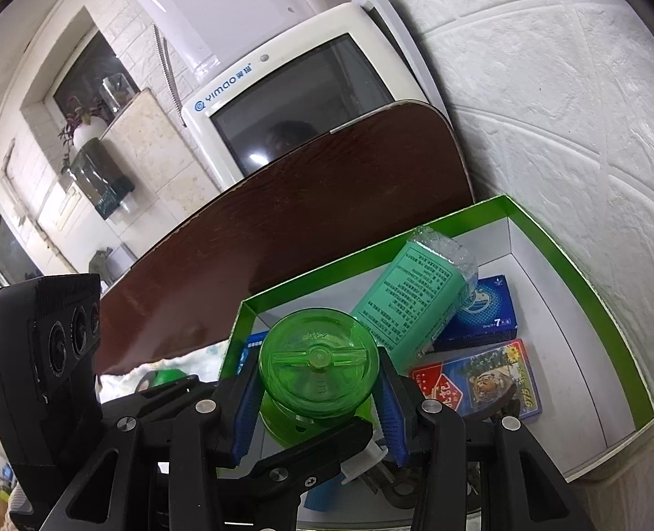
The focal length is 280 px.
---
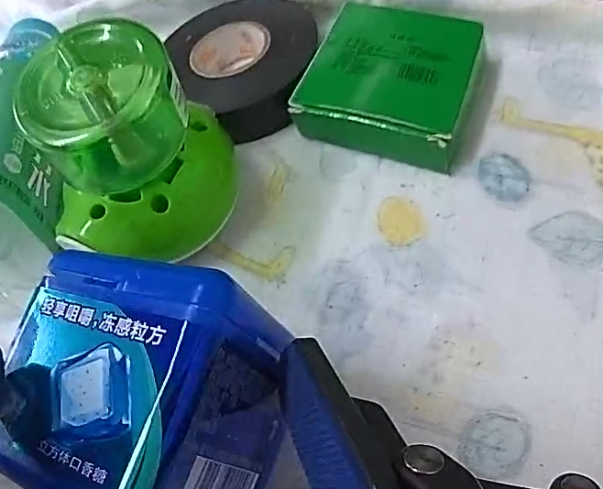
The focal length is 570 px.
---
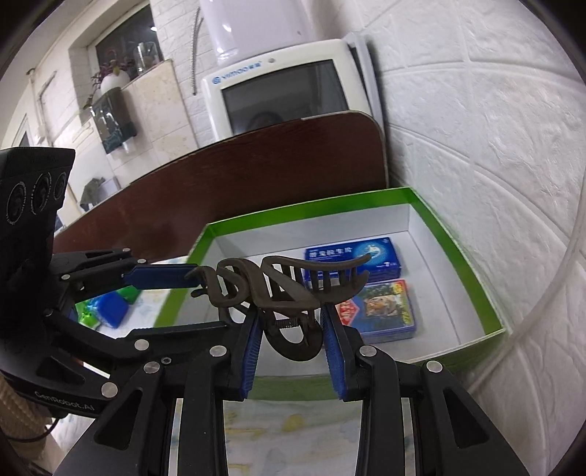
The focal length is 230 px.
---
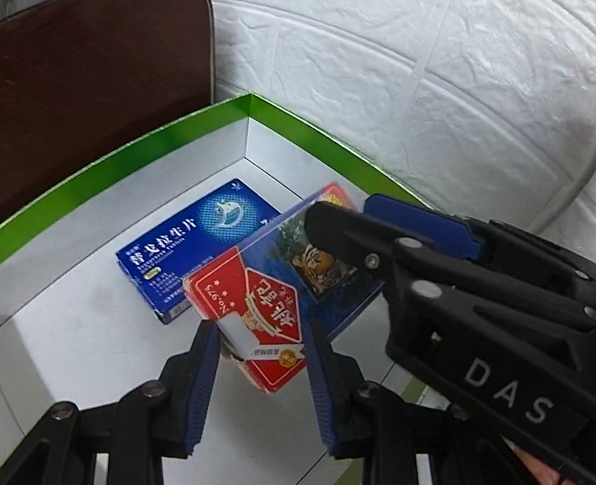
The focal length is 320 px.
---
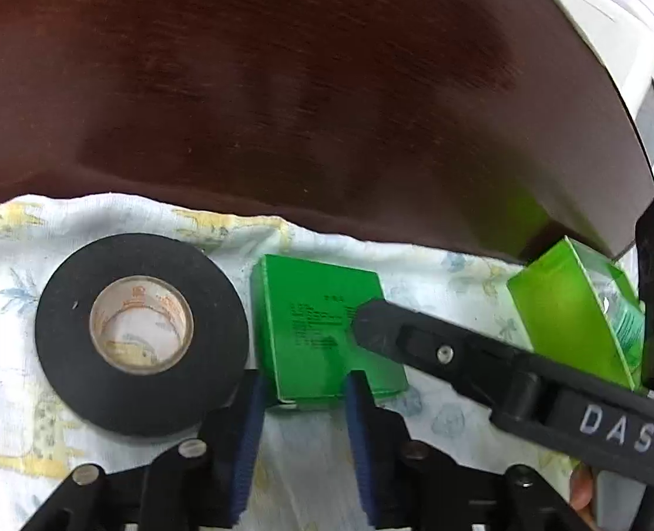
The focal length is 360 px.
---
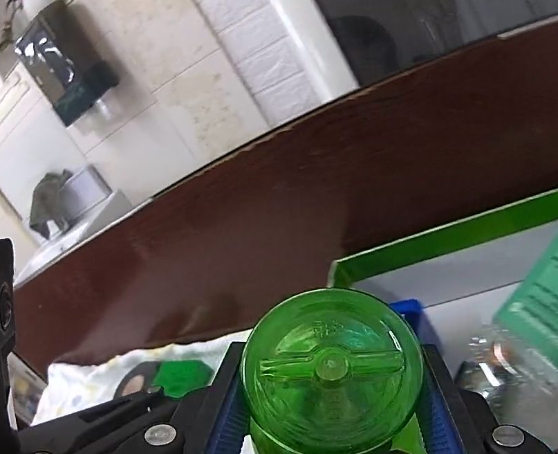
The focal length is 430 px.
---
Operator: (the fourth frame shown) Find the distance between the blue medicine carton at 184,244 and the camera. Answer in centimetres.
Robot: Approximately 18.9 centimetres.
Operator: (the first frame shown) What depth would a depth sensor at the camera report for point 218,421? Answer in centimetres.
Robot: Approximately 6.7 centimetres.
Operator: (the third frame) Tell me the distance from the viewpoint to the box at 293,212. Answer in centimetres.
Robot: Approximately 28.0 centimetres.
